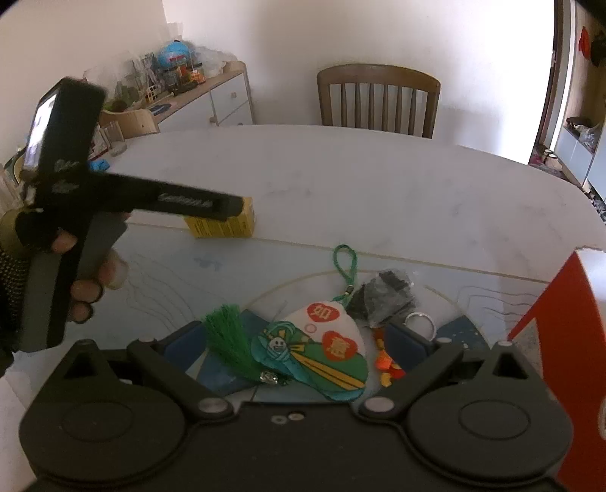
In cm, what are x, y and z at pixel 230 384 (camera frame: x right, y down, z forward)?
(-5.1, 9.5, 19.4)

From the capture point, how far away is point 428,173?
35.5 cm

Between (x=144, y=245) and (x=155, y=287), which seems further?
(x=144, y=245)

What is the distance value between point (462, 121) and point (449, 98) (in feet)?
0.378

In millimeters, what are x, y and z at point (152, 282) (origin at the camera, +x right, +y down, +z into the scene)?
(-155, 25, 273)

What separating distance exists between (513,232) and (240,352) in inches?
12.99

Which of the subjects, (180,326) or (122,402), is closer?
(122,402)

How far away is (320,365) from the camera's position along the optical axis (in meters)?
0.166

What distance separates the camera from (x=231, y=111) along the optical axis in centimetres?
96.3

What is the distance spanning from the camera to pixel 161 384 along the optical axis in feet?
0.205

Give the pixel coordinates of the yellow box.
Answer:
(224,223)

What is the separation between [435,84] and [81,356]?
3.591 ft

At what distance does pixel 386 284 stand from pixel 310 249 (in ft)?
0.312

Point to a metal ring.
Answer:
(419, 322)

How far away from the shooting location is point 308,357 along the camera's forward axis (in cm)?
16.9

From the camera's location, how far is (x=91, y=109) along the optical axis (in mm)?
112

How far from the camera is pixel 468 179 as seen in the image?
13.53 inches

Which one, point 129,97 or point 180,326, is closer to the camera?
point 180,326

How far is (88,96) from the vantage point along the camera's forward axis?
106mm
